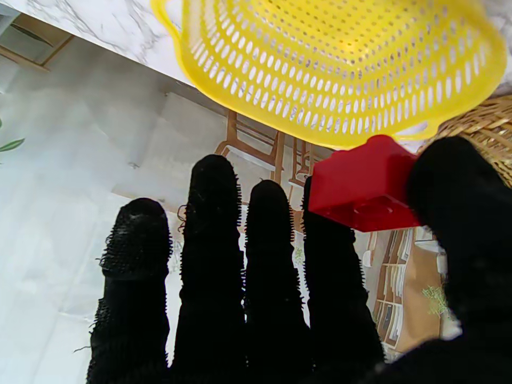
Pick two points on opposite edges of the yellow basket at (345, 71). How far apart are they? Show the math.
True size ≈ 18.7 cm
Opposite edges: (185, 74), (502, 74)
Size in the image = 502 - 185 = 317 px
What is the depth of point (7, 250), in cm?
45.4
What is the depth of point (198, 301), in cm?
8.9
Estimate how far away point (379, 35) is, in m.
0.21
